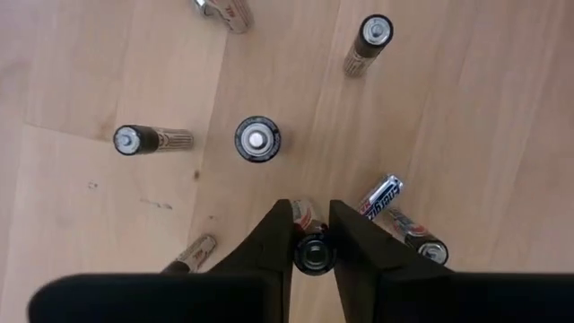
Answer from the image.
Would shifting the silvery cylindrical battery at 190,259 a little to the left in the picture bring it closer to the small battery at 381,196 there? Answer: No.
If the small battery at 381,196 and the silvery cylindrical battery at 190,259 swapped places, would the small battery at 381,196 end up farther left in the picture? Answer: Yes.
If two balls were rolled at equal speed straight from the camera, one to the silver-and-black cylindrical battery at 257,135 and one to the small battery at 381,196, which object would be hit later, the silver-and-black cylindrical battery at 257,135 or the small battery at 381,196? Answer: The small battery.
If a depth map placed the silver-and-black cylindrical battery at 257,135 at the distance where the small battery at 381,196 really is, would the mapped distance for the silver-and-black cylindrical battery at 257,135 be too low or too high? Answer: Too high.
